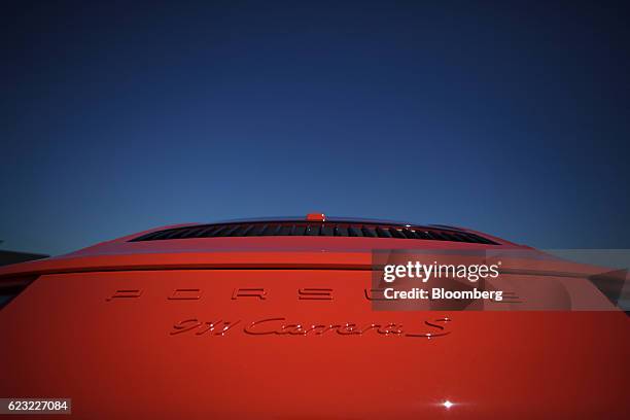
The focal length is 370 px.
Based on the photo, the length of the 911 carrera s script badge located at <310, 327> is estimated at 14.2 inches.
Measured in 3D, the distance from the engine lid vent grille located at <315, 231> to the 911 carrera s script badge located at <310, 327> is 17.9 inches.
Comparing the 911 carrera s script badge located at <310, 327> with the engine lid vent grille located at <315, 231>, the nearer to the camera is the 911 carrera s script badge.
